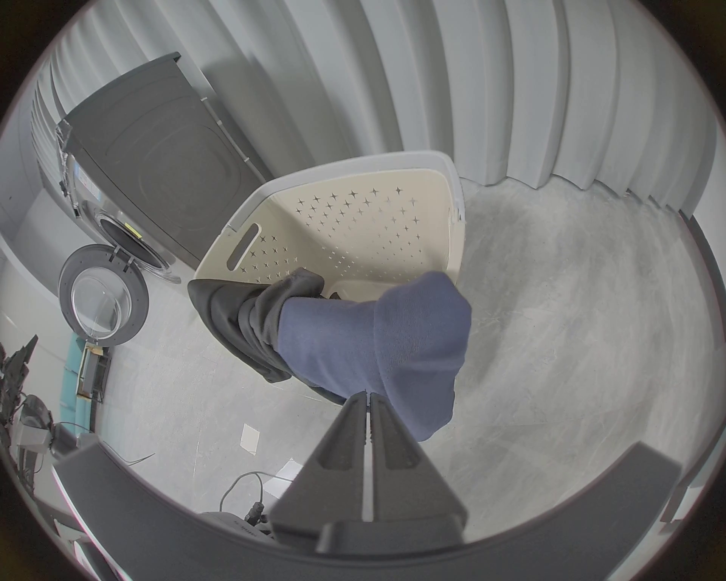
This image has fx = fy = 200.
When the spot at pixel <508, 231> and the spot at pixel <351, 340> are compared by camera distance, the farther is the spot at pixel <508, 231>.
Measured from the camera, the navy garment at pixel <379, 343> is 11.2 cm away.
The range from the camera to the spot at pixel <269, 311> is 18.1 cm.
